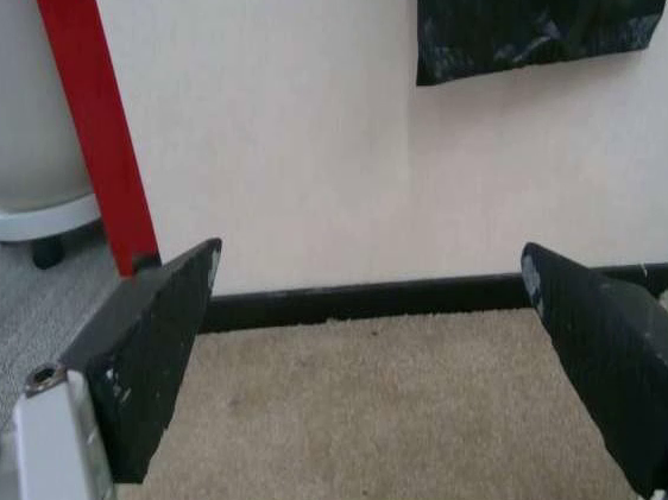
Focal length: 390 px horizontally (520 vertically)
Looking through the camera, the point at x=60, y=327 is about 70.2cm away.
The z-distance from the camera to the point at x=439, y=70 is 43.3cm.
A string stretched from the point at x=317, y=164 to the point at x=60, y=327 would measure 53.9cm.
